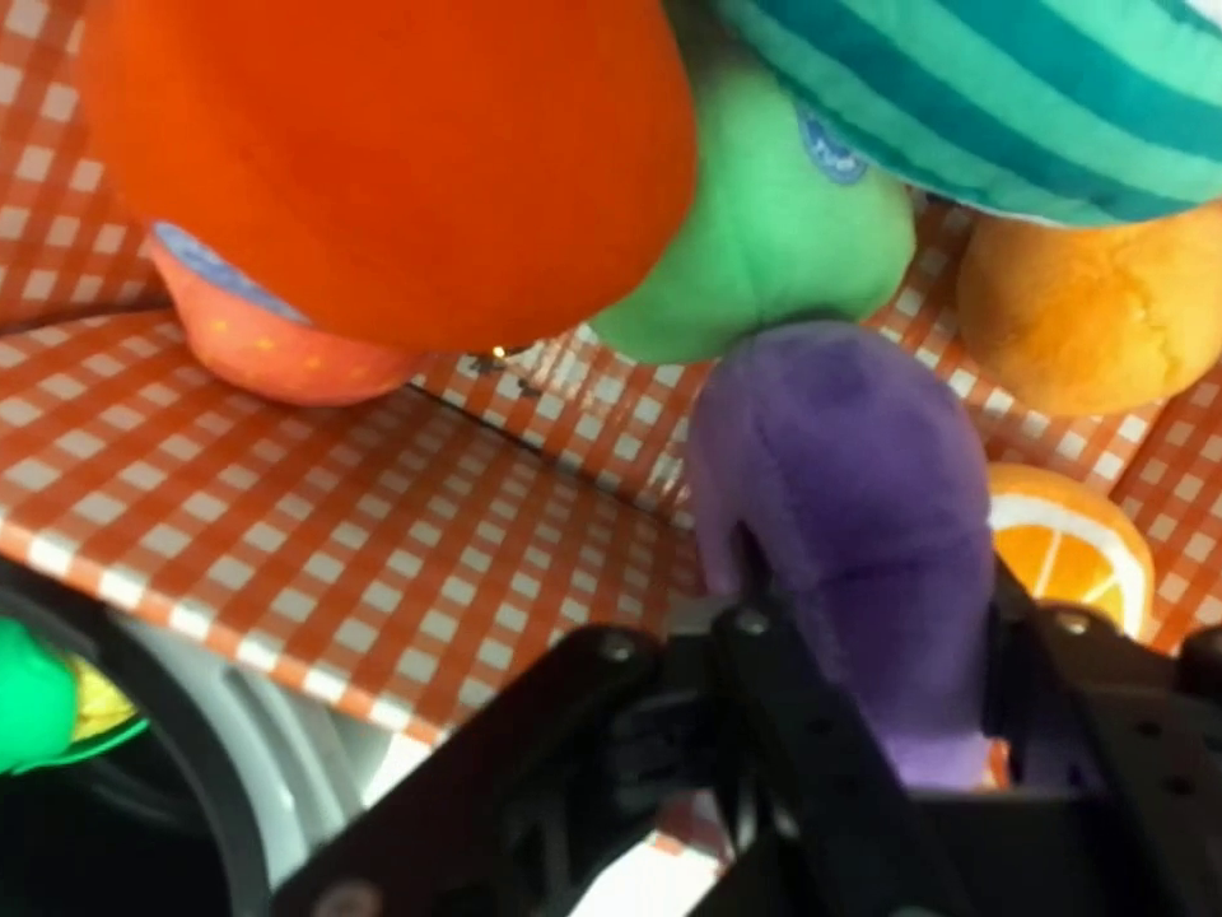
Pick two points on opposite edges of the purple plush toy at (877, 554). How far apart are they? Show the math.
True size ~ 4.8 cm
Opposite edges: (703, 570), (992, 545)
Apparent size = sqrt((992 - 703)**2 + (570 - 545)**2) = 290 px
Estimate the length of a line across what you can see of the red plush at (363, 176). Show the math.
True size ~ 7.5 cm
Opposite edges: (111, 176), (693, 176)
Apparent size = 693 - 111 = 582 px
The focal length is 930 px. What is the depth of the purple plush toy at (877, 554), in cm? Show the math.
Distance = focal length * true size / apparent size = 930 * 4.8 / 290 = 15.4 cm
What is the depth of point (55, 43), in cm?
14.3
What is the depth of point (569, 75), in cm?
10.7
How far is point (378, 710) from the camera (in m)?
0.140
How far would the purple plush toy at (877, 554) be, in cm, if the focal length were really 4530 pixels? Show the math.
Distance = focal length * true size / apparent size = 4530 * 4.8 / 290 = 75.0 cm
